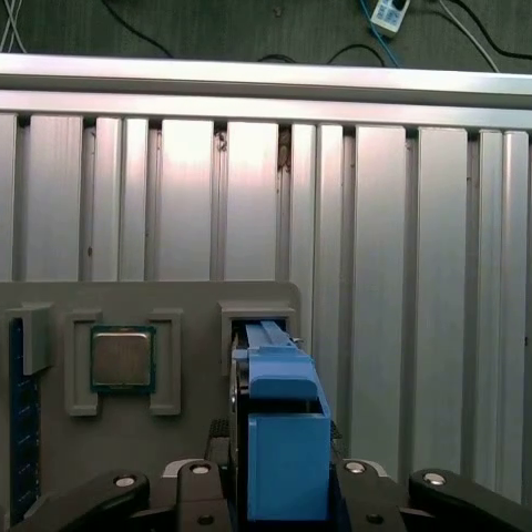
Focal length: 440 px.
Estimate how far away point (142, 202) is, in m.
0.269
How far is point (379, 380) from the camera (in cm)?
27.3
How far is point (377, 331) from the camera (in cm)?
27.3
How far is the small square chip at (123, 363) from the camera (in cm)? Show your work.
Real span: about 3.7 cm
Edge pixels: (123, 326), (123, 391)
Span in the image = 391 - 326 = 65 px
Depth = focal length * real span / span in the image = 440 * 3.7 / 65 = 25.0 cm
